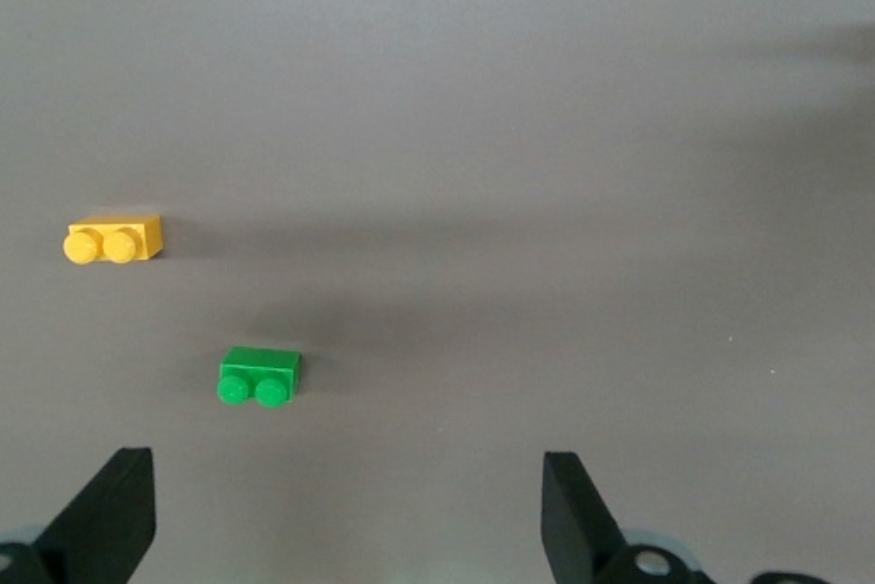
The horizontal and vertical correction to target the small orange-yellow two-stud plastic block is 201 mm left and 13 mm up.
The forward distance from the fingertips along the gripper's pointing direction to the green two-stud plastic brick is 384 mm.
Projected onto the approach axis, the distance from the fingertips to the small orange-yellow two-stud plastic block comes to 360 mm.
